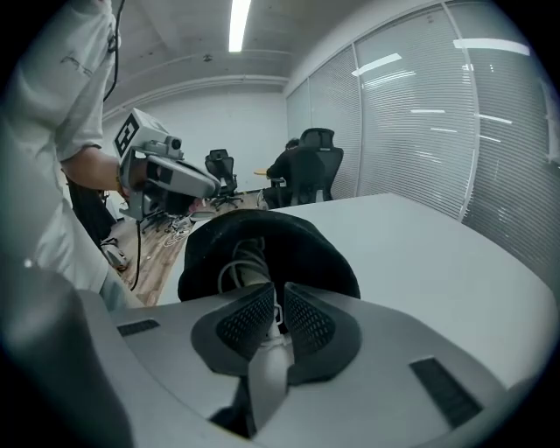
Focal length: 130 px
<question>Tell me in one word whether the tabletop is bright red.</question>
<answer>White</answer>
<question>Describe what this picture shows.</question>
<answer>A fisheye view from a gripper shows a black, rounded item with something pale inside it by a white table, while a person in a white shirt stands at the left with a handheld device and someone sits in an office chair in the background near windows with blinds.</answer>
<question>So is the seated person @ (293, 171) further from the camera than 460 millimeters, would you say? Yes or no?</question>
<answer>yes</answer>
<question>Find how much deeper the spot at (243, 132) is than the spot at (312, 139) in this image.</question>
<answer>roughly 1663 millimeters</answer>
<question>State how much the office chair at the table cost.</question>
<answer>I can't tell what the chair cost from this photo.</answer>
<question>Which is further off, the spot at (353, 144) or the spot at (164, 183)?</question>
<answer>the spot at (353, 144)</answer>
